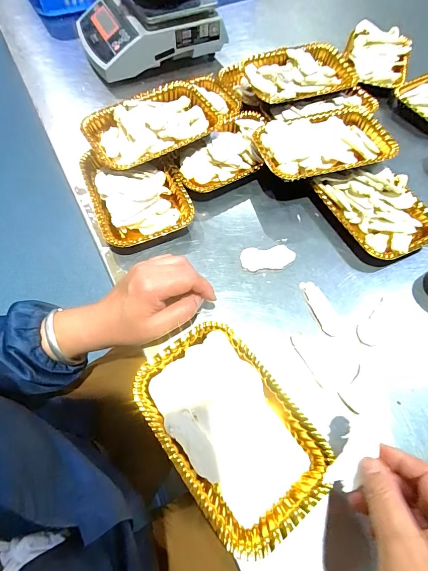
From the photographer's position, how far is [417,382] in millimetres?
335

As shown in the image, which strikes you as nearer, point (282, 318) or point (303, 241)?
point (282, 318)

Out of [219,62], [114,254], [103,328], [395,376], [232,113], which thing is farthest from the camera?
[219,62]

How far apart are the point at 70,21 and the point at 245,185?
0.58 metres

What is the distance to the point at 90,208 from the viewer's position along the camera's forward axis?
0.43 meters

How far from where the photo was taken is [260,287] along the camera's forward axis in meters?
0.38

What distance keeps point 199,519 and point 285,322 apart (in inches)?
10.01

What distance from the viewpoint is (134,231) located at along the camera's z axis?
40.4 cm

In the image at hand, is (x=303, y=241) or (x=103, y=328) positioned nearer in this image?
(x=103, y=328)

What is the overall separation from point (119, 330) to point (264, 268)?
0.19 m

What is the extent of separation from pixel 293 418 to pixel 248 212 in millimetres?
268

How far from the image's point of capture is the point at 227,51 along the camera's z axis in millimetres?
646

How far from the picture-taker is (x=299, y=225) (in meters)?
0.43

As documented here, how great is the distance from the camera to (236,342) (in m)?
0.33

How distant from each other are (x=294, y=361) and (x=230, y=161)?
0.966ft

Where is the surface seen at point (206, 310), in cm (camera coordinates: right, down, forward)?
(-0.9, 3.0, 36.1)

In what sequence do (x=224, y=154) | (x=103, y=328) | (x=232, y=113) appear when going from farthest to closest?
(x=232, y=113) → (x=224, y=154) → (x=103, y=328)

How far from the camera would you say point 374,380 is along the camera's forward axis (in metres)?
0.33

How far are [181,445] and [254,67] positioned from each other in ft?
1.92

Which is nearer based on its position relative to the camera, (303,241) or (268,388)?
(268,388)

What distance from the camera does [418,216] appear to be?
0.43 m

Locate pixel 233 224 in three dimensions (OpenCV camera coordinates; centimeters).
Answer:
(2.7, -8.3, 41.8)

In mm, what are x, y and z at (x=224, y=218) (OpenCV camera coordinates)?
(15, -93, 423)
